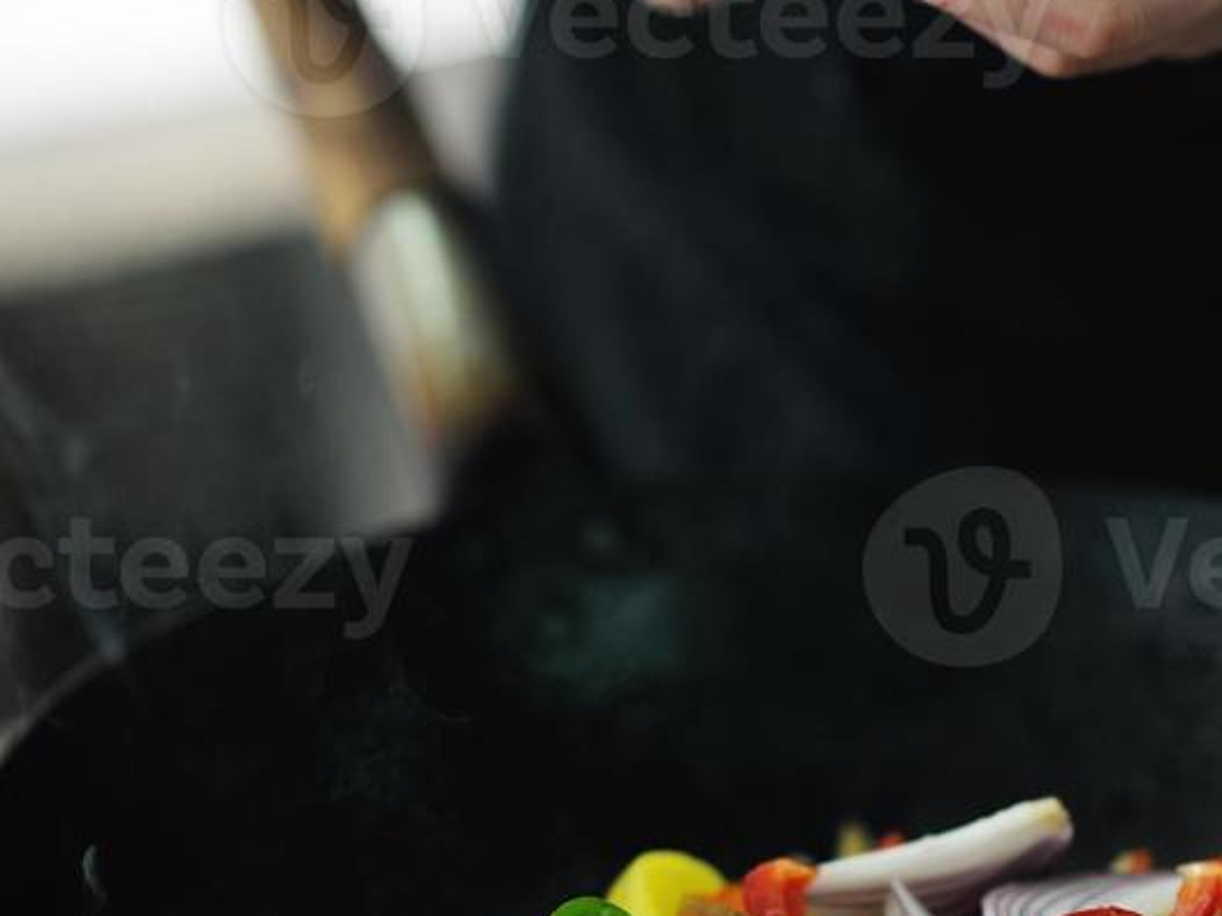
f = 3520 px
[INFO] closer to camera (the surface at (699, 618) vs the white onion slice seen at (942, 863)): The white onion slice seen at (942, 863)
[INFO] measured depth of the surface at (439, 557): 81.5 cm
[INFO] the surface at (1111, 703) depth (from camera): 81.7 cm
